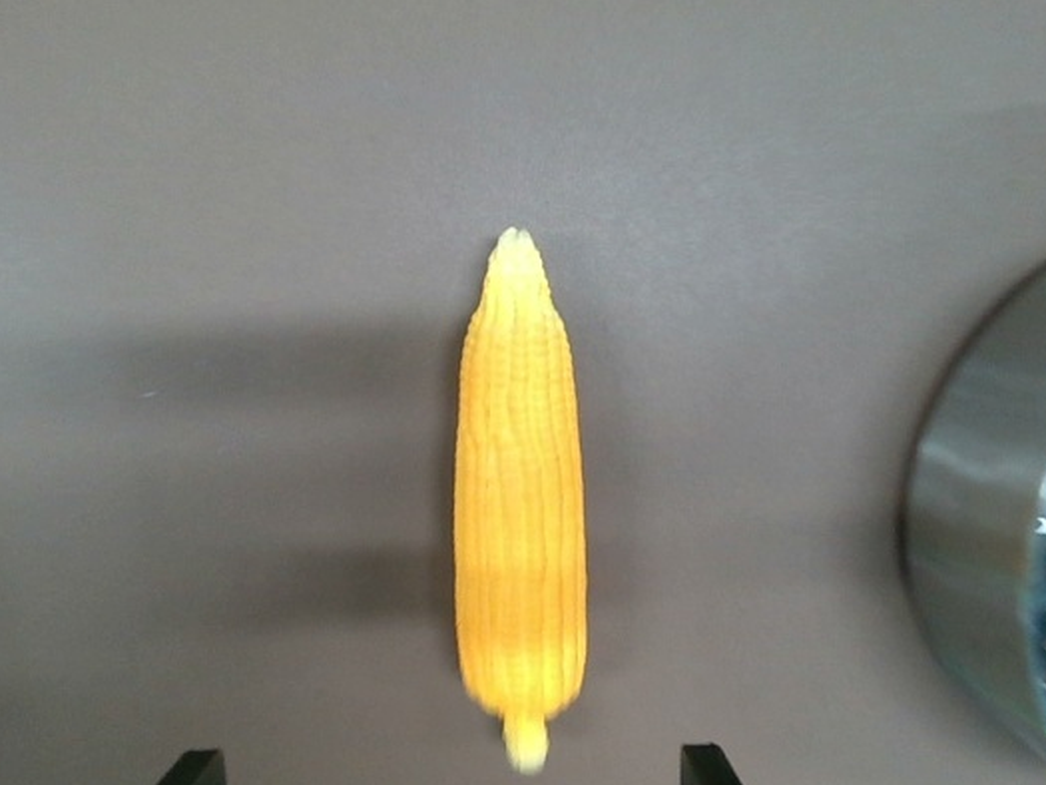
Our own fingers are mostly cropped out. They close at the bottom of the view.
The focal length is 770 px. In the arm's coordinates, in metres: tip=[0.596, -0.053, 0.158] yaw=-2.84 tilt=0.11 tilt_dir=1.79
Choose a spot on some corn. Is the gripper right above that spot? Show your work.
Corn: at (517, 479)
Where the gripper would land: (476, 572)
Offset right in the picture ~ 0.014 m
Offset up in the picture ~ 0.035 m
Picture right, in the arm's axes = (cos(yaw), sin(yaw)) = (cos(-2.84), sin(-2.84)) = (-0.955, -0.297)
Picture up, in the arm's axes = (-sin(yaw), cos(yaw)) = (0.297, -0.955)
Move = offset right * picture right + offset up * picture up = 0.014 * (-0.955, -0.297) + 0.035 * (0.297, -0.955) = (-0.003, -0.038) m
New position = tip + move = (0.596, -0.053) + (-0.003, -0.038) = (0.593, -0.091) m
Length of the move = sqrt((-0.003)**2 + (-0.038)**2) = 0.038 m
Lined up (within 0.02 m)? 0.038 >= 0.02, so no
